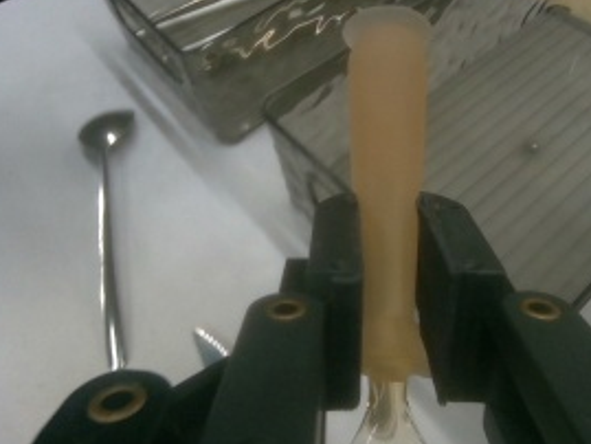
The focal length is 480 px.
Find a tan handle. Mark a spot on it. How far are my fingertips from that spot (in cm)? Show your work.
Where the fingertips would meet: at (382, 228), depth ≈ 11.2 cm
Tan handle: at (387, 31), depth ≈ 9.4 cm
Ahead = object depth - fingertip depth = 9.4 - 11.2 = -1.8 cm
Right of the fingertips ≈ 0.0 cm
Down from the fingertips ≈ -4.0 cm
Straight-line distance = √(ahead² + right² + down²) = √((-1.8)² + 0.0² + (-4.0)²) = 4.4 cm
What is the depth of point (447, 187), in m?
0.276
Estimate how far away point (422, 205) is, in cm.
9.1
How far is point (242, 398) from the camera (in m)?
0.052
